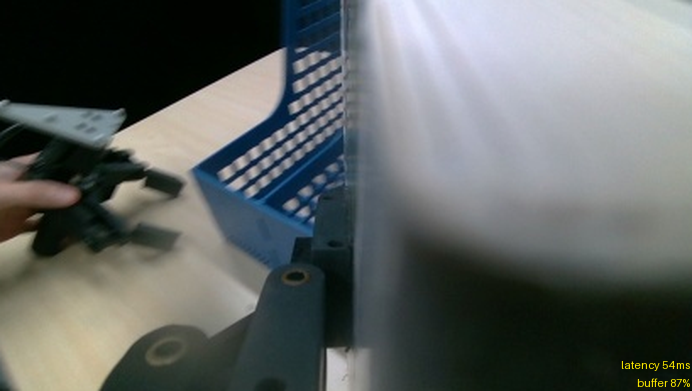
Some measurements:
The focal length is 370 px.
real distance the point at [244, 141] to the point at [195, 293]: 14.3cm
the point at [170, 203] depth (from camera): 41.8cm
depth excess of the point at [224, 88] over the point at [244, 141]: 29.6cm
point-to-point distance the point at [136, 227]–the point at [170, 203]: 8.7cm
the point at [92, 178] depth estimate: 34.0cm
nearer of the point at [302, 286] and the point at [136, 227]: The point at [302, 286]
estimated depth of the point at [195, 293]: 32.1cm
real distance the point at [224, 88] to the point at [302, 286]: 63.9cm
